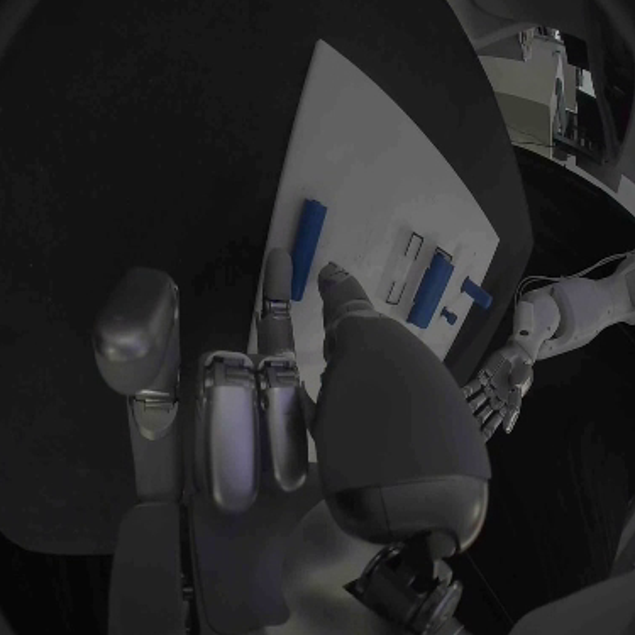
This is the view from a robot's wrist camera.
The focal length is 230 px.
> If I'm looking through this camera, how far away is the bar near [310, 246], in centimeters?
13.2
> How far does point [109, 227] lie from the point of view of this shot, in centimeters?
8.3
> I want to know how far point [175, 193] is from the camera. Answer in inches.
3.8
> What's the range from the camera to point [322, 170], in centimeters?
13.0
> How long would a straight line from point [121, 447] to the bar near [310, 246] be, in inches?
8.1
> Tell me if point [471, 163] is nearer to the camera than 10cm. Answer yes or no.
No
